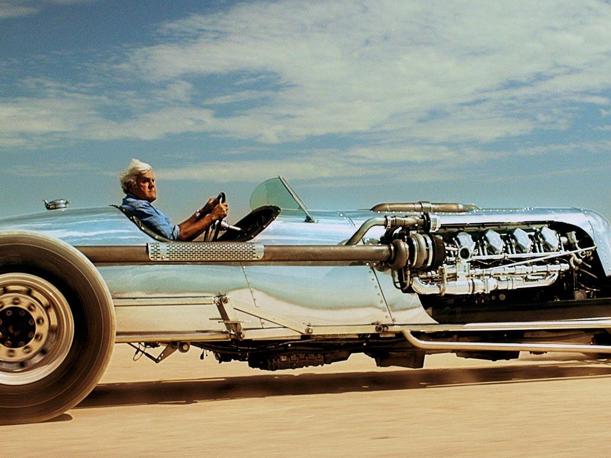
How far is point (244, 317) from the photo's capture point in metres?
6.41

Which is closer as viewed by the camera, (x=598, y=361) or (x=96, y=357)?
(x=96, y=357)

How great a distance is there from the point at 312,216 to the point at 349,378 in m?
1.72

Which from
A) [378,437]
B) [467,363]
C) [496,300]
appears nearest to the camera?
[378,437]

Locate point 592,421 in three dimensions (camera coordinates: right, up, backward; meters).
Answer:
(1.71, -1.15, -5.42)

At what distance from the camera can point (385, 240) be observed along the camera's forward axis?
7.10m

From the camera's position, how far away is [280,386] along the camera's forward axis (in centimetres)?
748

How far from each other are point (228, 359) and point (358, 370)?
2139mm

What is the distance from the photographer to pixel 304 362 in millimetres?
6859

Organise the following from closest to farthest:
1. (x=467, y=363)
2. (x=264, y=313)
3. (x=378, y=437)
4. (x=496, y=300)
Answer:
(x=378, y=437), (x=264, y=313), (x=496, y=300), (x=467, y=363)

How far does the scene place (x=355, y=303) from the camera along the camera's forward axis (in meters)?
6.75

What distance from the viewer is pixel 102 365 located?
18.6 ft

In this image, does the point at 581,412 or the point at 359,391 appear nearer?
the point at 581,412

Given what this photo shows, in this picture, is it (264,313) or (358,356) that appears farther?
(358,356)

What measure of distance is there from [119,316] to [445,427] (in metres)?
2.27

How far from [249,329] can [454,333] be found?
1.70 meters

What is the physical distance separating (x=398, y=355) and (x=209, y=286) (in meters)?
1.69

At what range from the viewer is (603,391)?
21.9 feet

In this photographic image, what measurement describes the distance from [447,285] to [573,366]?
7.18ft

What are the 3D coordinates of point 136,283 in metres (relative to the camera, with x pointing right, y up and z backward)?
(-1.10, -0.36, -6.23)

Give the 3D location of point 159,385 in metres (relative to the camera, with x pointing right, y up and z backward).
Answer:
(-1.21, -1.31, -7.85)

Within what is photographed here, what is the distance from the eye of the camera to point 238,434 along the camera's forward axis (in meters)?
5.24

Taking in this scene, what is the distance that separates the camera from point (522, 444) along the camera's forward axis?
4805 millimetres
